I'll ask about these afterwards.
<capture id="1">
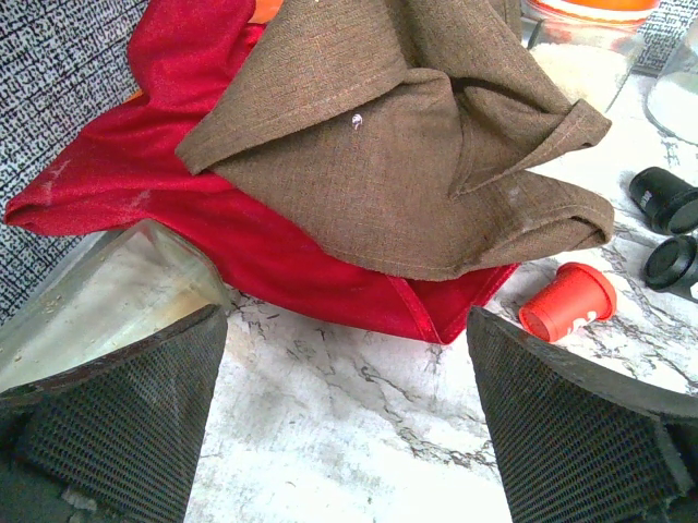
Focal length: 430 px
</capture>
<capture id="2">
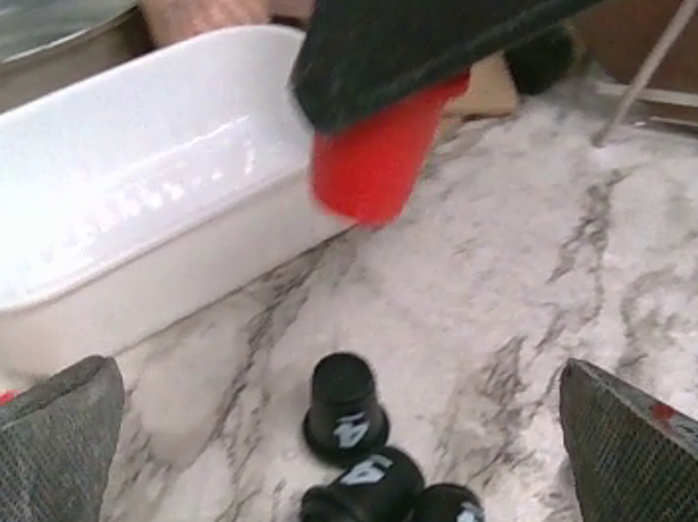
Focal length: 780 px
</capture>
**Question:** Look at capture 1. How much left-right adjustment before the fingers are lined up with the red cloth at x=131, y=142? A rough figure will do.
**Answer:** left 0.15 m

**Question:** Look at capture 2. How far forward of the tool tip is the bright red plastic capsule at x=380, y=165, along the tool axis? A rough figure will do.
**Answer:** 0.05 m

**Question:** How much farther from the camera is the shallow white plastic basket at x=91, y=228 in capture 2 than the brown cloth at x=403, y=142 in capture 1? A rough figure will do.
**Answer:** 0.19 m

